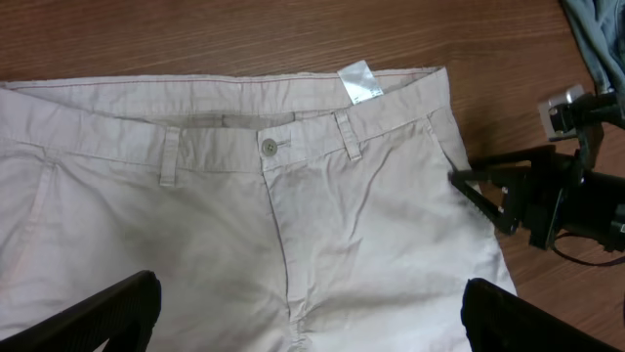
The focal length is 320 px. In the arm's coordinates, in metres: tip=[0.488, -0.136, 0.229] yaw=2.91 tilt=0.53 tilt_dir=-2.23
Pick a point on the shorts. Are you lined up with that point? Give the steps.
Shorts: pixel (257, 189)
Going straight down, the gripper lands at: (258, 215)
Error right in the image ≈ -0.001 m
Error up in the image ≈ 0.026 m
Image right, in the arm's axes = (cos(yaw), sin(yaw)) = (cos(2.91), sin(2.91)) = (-0.973, 0.230)
Image up, in the arm's axes = (-sin(yaw), cos(yaw)) = (-0.230, -0.973)
Move = error right × image right + error up × image up = -0.001 × (-0.973, 0.230) + 0.026 × (-0.230, -0.973) = (-0.005, -0.026) m
Goal = tip + move = (0.488, -0.136) + (-0.005, -0.026) = (0.483, -0.162) m
Length of the move = √((-0.005)² + (-0.026)²) = 0.026 m
Lined up (within 0.02 m)? 0.026 ≥ 0.02, so no
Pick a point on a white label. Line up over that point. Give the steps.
White label: pixel (363, 88)
Going straight down, the gripper lands at: (258, 215)
Error right in the image ≈ 0.112 m
Error up in the image ≈ 0.137 m
Image right, in the arm's axes = (cos(yaw), sin(yaw)) = (cos(2.91), sin(2.91)) = (-0.973, 0.230)
Image up, in the arm's axes = (-sin(yaw), cos(yaw)) = (-0.230, -0.973)
Move = error right × image right + error up × image up = 0.112 × (-0.973, 0.230) + 0.137 × (-0.230, -0.973) = (-0.140, -0.108) m
Goal = tip + move = (0.488, -0.136) + (-0.140, -0.108) = (0.348, -0.244) m
Length of the move = √((-0.140)² + (-0.108)²) = 0.177 m
Lined up to begin with (within 0.02 m)? 0.177 ≥ 0.02, so no
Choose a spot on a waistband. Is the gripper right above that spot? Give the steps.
Waistband: pixel (109, 117)
Going straight down, the gripper lands at: (258, 215)
Error right in the image ≈ -0.137 m
Error up in the image ≈ 0.092 m
Image right, in the arm's axes = (cos(yaw), sin(yaw)) = (cos(2.91), sin(2.91)) = (-0.973, 0.230)
Image up, in the arm's axes = (-sin(yaw), cos(yaw)) = (-0.230, -0.973)
Move = error right × image right + error up × image up = -0.137 × (-0.973, 0.230) + 0.092 × (-0.230, -0.973) = (0.112, -0.121) m
Goal = tip + move = (0.488, -0.136) + (0.112, -0.121) = (0.600, -0.257) m
Length of the move = √(0.112² + (-0.121)²) = 0.165 m
Lined up (within 0.02 m)? 0.165 ≥ 0.02, so no
